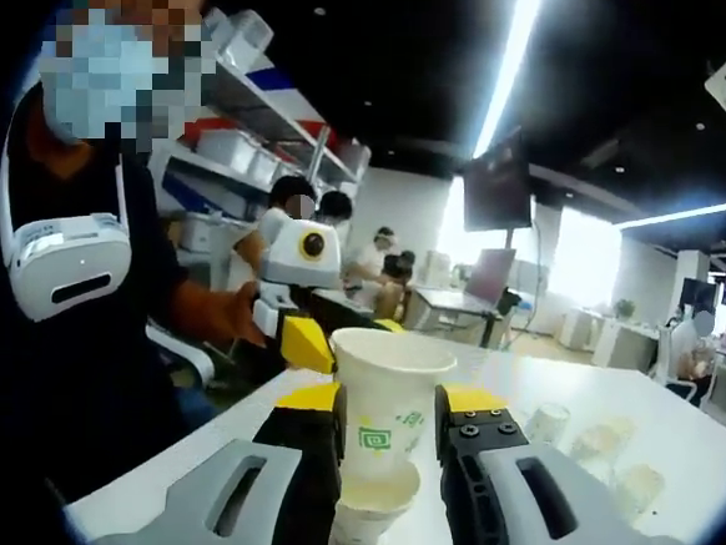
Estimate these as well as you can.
the spot at pixel x=222, y=227 camera depth (metres) = 1.5
estimated depth of the spot at pixel x=377, y=299 (metres) = 3.0
the spot at pixel x=600, y=222 depth estimate (metres) = 3.7
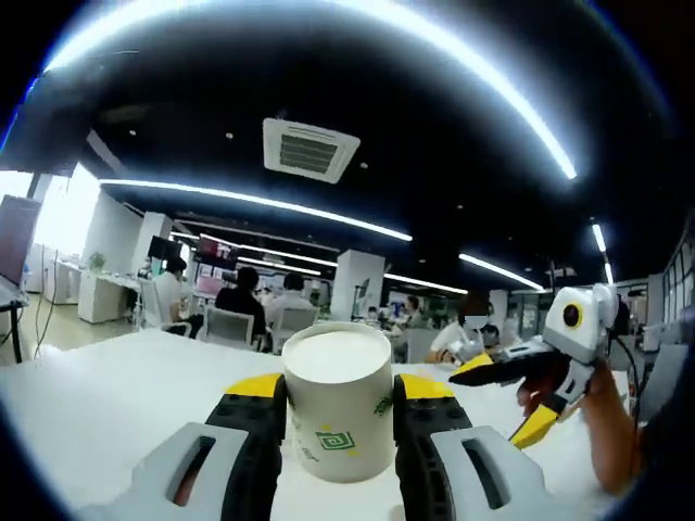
the spot at pixel x=185, y=153 camera depth (metres) = 2.4
estimated depth of the spot at pixel x=247, y=149 (metres) = 2.4
the spot at pixel x=332, y=189 depth estimate (metres) = 3.2
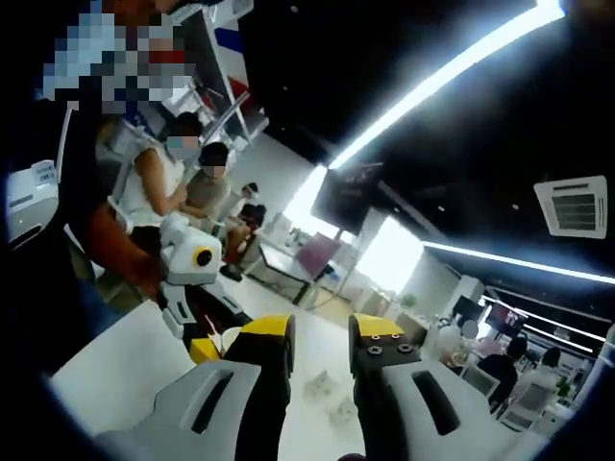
the spot at pixel x=385, y=92 camera depth (metres) = 1.9
estimated depth of the spot at pixel x=443, y=147 (metres) = 2.1
the spot at pixel x=177, y=181 depth estimate (metres) = 1.1
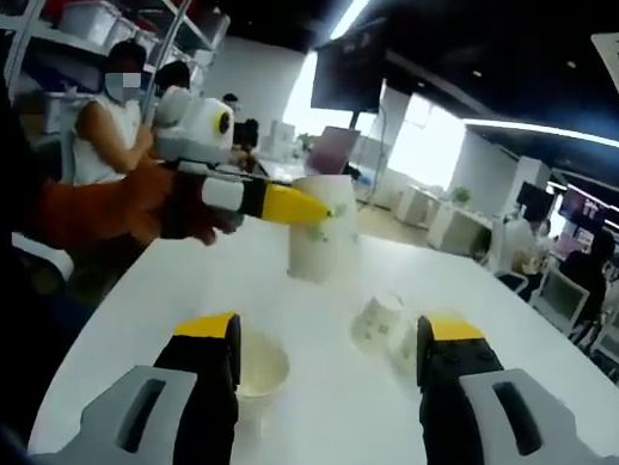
the spot at pixel x=464, y=97 camera depth (metres) = 3.6
estimated depth of the spot at pixel x=435, y=20 (metres) = 1.9
the spot at pixel x=270, y=215 depth estimate (metres) = 0.2
